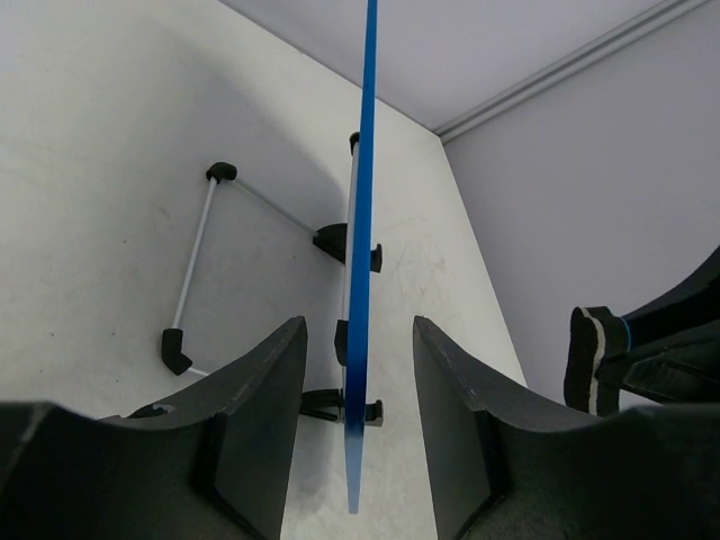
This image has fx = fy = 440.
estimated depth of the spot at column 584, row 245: 30 in
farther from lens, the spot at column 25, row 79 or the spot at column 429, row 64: the spot at column 429, row 64
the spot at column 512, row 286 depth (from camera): 32 in
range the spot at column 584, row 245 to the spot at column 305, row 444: 25 in
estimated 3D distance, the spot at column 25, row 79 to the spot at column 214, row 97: 5 in
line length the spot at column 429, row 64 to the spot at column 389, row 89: 3 in
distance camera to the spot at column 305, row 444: 12 in
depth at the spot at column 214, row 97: 14 in
